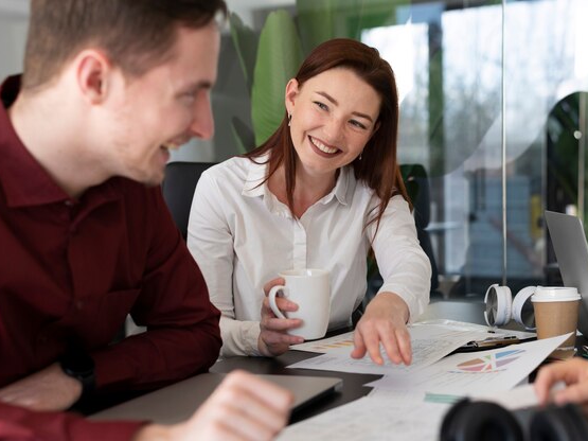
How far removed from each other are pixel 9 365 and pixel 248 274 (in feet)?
2.74

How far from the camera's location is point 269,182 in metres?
1.95

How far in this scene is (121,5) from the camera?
991 mm

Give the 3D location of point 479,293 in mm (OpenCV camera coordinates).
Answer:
(984, 385, 4026)

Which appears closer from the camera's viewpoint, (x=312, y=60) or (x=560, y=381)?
(x=560, y=381)

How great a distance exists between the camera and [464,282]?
4.01 meters

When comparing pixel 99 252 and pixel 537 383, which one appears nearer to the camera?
pixel 537 383

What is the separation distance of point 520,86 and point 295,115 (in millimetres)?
2280

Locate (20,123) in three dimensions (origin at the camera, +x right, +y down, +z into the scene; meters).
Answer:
(-0.38, -0.13, 1.06)

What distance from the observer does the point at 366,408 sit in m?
1.00

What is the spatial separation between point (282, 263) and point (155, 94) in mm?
963

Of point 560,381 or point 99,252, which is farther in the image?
point 99,252

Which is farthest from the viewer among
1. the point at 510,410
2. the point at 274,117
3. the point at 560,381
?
the point at 274,117

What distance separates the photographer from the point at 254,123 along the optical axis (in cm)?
386

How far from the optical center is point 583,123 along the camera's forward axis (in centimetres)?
380

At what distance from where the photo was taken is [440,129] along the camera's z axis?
391 cm

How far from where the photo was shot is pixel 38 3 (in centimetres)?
104

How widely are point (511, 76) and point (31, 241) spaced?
3220mm

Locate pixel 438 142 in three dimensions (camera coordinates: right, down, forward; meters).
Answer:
(0.74, -0.40, 3.92)

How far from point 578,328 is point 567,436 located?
97 centimetres

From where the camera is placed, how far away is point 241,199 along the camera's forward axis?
6.22 ft

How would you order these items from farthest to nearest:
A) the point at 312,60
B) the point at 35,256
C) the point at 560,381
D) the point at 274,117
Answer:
the point at 274,117 → the point at 312,60 → the point at 35,256 → the point at 560,381

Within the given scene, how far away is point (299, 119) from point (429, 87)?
217 cm
